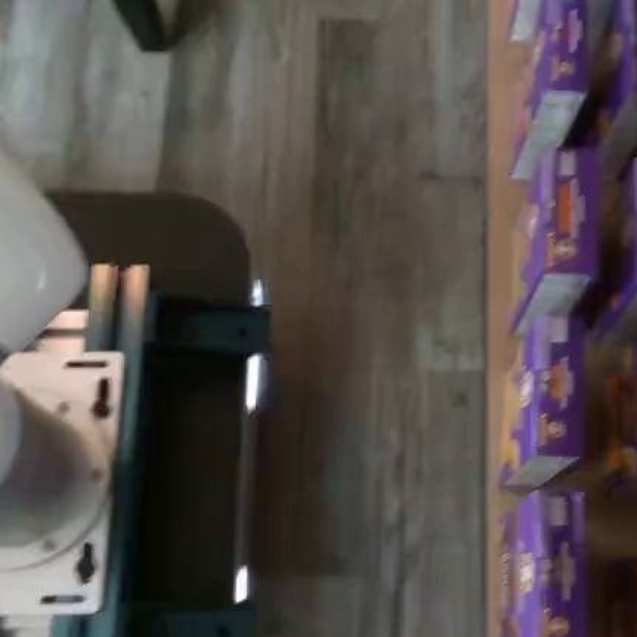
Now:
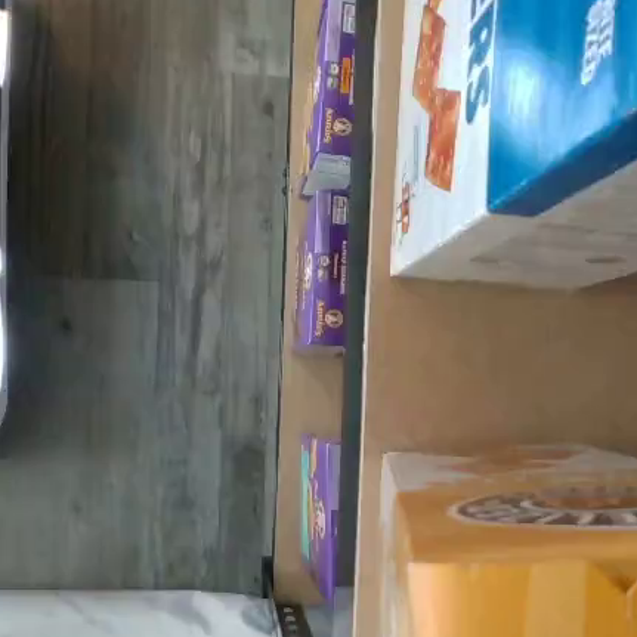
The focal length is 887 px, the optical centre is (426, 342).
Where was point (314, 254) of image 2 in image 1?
[535, 557]
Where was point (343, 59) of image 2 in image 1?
[554, 369]
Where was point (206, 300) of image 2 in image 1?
[406, 593]
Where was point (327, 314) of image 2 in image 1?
[552, 621]
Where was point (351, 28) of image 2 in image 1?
[559, 341]
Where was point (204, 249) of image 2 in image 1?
[404, 540]
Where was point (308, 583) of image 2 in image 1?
out of view
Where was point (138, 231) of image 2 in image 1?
[342, 525]
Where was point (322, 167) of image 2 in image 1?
[538, 465]
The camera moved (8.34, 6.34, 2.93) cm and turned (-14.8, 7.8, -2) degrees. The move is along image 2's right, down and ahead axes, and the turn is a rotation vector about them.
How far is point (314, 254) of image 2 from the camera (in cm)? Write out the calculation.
In image 1: (535, 557)
Lens distortion: small
Corrected for the turn = (535, 557) rotated by (14.8, -7.8, 2) degrees = (408, 324)
Shift in x = 408 − 314 = 94 px
Pixels from centre = 408 − 426 = -18 px
Depth = (focal length × move right − pixels from centre × move ahead) / shift = (887 × 8.34 − (-18) × 2.93) / 94 = (7397.58 − (-52.74)) / 94 = 7450.32 / 94 = 79.3 cm
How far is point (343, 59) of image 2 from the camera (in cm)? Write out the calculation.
In image 1: (554, 369)
Lens distortion: small
Corrected for the turn = (554, 369) rotated by (14.8, -7.8, 2) degrees = (436, 139)
Shift in x = 436 − 343 = 93 px
Pixels from centre = 436 − 426 = 10 px
Depth = (focal length × move right − pixels from centre × move ahead) / shift = (887 × 8.34 − 10 × 2.93) / 93 = (7397.58 − 29.3) / 93 = 7368.28 / 93 = 79.2 cm
